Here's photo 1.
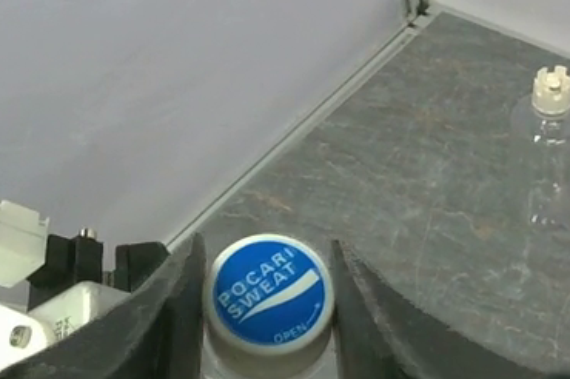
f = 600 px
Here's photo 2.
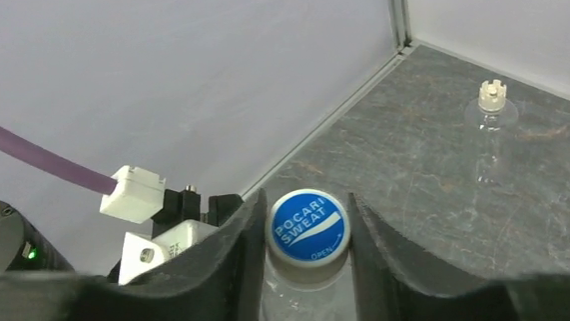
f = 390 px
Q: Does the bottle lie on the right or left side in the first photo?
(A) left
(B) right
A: B
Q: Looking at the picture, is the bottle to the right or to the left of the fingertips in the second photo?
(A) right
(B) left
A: A
